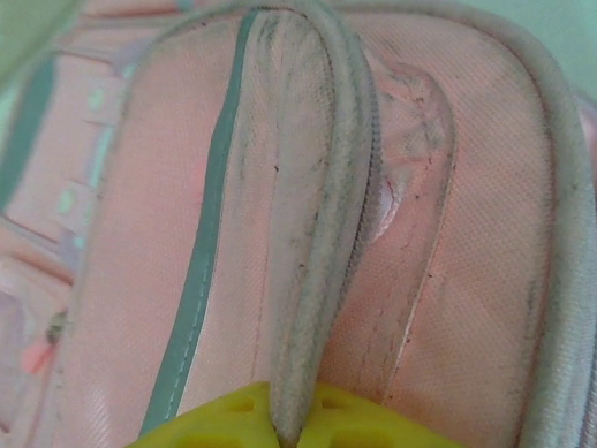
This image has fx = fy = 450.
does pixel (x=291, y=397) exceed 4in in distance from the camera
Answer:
Nope.
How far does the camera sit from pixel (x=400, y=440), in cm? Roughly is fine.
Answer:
Looks like 7cm.
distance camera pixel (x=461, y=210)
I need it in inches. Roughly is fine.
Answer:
Looks like 4in.
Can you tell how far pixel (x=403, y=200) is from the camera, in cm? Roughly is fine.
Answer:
Its depth is about 9cm.
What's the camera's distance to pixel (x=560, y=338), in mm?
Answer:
The depth is 75mm.
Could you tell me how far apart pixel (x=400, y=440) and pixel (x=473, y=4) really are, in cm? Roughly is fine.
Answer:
It's about 28cm.
